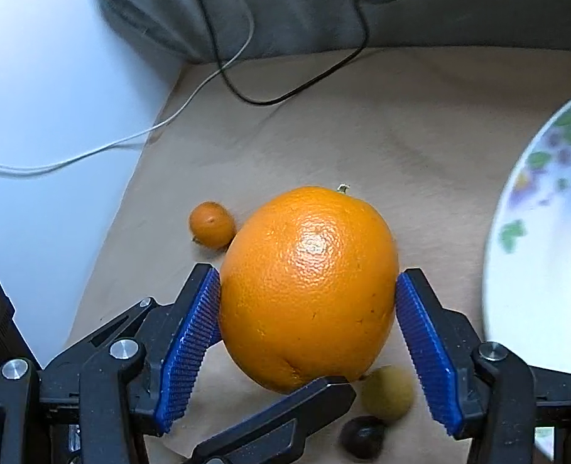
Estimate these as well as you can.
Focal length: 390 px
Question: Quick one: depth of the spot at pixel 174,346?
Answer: 8.1 centimeters

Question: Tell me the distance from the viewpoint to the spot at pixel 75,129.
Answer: 39.5 centimeters

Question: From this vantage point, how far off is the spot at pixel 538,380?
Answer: 6.7 centimeters

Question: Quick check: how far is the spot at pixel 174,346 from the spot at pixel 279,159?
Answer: 22.9 centimeters

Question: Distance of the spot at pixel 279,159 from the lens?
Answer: 29.5 centimeters

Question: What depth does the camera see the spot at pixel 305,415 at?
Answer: 10.8 centimeters

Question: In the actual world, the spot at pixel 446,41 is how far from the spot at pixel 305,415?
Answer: 23.6 centimeters

